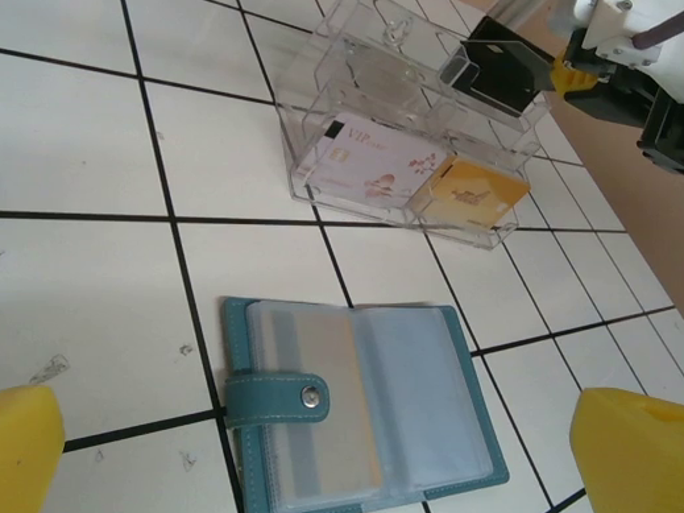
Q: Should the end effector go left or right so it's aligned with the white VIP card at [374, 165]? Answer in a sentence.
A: Relative to the end effector, the white VIP card at [374, 165] falls on the right.
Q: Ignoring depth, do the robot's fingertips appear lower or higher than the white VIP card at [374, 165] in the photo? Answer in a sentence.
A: The robot's fingertips are lower in the photo.
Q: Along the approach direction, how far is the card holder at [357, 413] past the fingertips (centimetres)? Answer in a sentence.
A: Depth-wise, along the approach, the card holder at [357, 413] lies in front of the fingers by 11.8 cm.
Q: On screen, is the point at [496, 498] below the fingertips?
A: Yes.
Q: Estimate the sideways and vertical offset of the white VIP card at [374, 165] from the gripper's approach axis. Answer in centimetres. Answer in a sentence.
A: In the gripper's own frame, pointing the fingers straight at the white VIP card at [374, 165] calls for a shift of 4.1 cm right and 5.0 cm down.
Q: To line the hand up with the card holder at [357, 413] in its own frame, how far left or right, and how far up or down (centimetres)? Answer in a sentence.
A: The alignment correction needed for the card holder at [357, 413] in the end effector's frame is 2.1 cm right and 12.5 cm down.
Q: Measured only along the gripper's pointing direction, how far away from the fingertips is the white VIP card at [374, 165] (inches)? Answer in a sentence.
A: Along the tool axis, the white VIP card at [374, 165] sits beyond the tool tip by 10.4 in.
